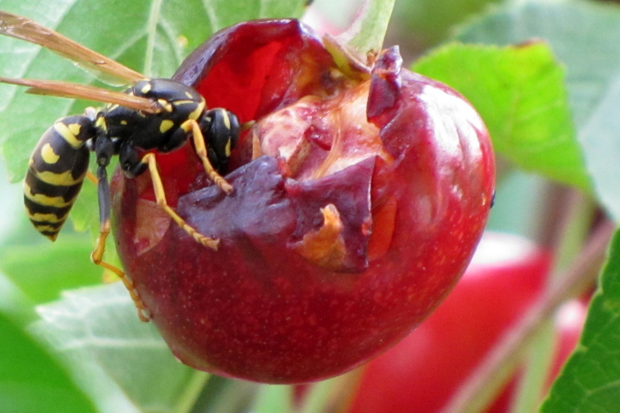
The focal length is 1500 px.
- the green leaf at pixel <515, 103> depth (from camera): 114mm.
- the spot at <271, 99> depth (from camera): 90mm.
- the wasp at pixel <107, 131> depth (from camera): 103mm.
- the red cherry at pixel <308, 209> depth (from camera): 80mm.
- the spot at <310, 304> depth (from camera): 80mm.
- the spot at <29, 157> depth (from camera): 99mm.
